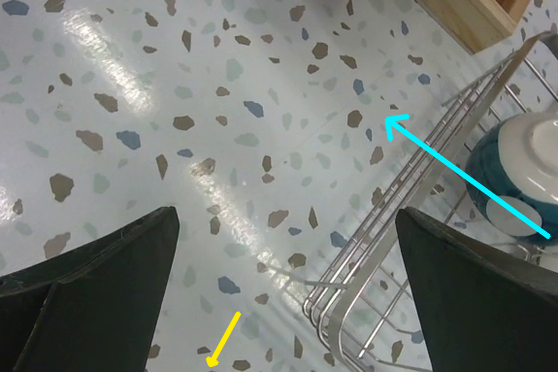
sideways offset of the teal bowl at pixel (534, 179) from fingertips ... 0.187m right
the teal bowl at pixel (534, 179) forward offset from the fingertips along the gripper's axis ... 0.097m
